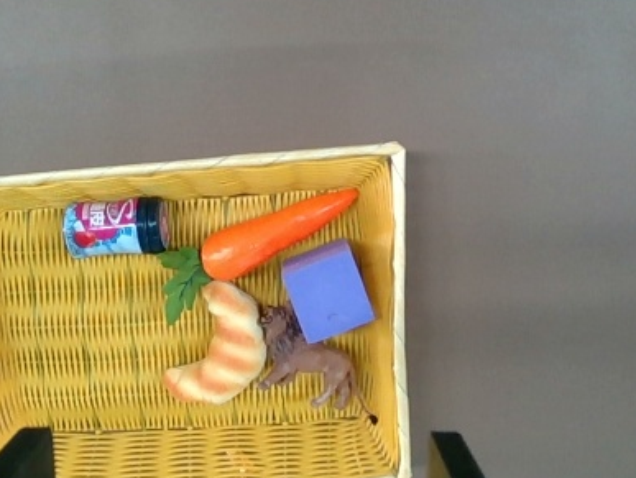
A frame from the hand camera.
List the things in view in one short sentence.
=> There is a yellow basket holding a small labelled container, a carrot, a croissant, a purple block and a lion figurine, with dark gripper fingers at the bottom edge.
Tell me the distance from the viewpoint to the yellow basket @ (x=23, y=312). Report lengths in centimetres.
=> around 57.2 centimeters
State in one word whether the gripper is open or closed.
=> Open
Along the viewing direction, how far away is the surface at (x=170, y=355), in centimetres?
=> around 58.4 centimeters
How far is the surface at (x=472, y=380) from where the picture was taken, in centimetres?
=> around 59.6 centimeters
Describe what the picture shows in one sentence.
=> A yellow woven basket on a plain grey-brown surface is seen from above, with a few toy-like items inside it and the tips of a gripper at the bottom of the view.
